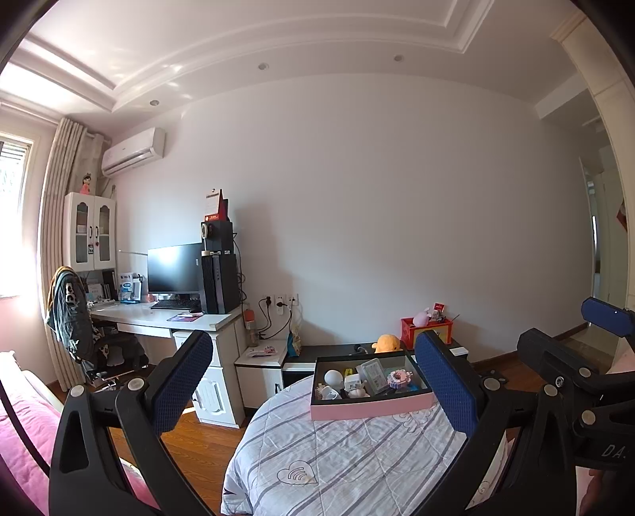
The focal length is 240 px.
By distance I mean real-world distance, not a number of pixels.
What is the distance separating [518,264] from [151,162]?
3.481m

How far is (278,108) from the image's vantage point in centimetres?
171.1

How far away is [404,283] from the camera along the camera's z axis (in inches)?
65.00

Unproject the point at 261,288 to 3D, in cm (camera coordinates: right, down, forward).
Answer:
(-36.6, 20.0, 173.6)

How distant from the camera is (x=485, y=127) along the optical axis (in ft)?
5.108

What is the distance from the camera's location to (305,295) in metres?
1.711

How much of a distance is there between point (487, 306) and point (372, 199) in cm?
128.4

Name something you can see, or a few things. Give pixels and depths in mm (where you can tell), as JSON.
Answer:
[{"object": "striped quilt", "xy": [337, 457], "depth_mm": 340}, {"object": "white ball", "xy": [332, 376], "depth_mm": 558}, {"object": "shallow pink box", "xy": [369, 409], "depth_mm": 457}, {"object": "pink ring-shaped toy", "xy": [399, 378]}, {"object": "office chair", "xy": [79, 330]}, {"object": "clear rectangular case", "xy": [375, 375]}]

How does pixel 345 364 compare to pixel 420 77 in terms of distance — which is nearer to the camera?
pixel 345 364

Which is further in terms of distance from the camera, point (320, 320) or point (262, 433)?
point (320, 320)

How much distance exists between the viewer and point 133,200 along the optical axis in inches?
72.99

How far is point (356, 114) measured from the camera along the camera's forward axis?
166.2cm

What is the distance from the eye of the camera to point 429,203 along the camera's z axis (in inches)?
64.15

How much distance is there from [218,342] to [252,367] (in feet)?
0.928

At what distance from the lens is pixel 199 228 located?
5.832 feet

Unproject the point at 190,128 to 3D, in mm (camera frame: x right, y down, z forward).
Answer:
(-1107, -1204, 1785)

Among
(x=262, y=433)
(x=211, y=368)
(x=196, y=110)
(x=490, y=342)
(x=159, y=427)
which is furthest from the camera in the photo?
(x=196, y=110)

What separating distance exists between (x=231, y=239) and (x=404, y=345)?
1396 millimetres
